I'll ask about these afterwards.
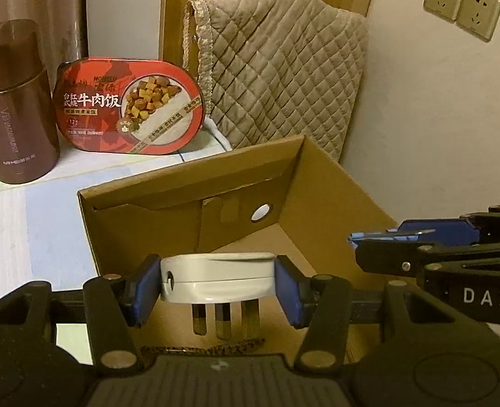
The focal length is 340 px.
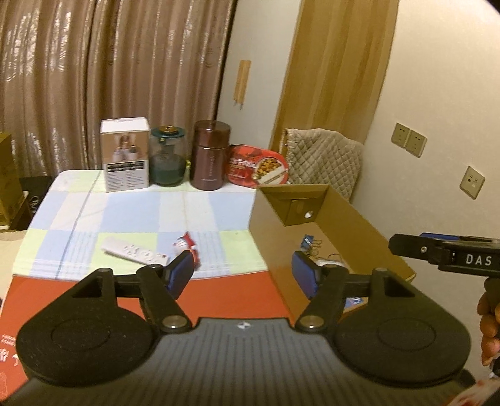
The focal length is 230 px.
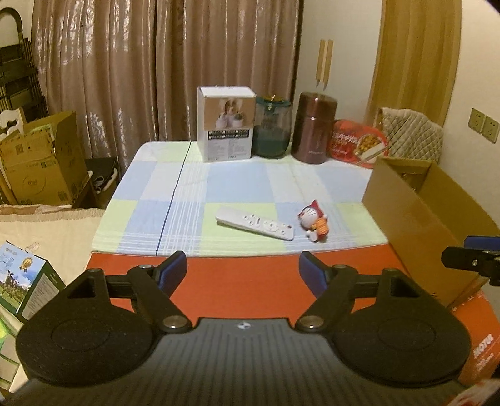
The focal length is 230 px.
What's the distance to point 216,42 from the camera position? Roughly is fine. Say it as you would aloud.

one hundred nineteen centimetres

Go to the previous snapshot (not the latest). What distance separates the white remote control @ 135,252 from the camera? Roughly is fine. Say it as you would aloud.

forty-three centimetres

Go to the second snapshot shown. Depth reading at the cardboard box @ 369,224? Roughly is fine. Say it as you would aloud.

forty-seven centimetres

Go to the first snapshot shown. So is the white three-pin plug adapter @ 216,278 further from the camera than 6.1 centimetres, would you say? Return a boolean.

true

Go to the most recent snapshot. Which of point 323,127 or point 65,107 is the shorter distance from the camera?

point 323,127

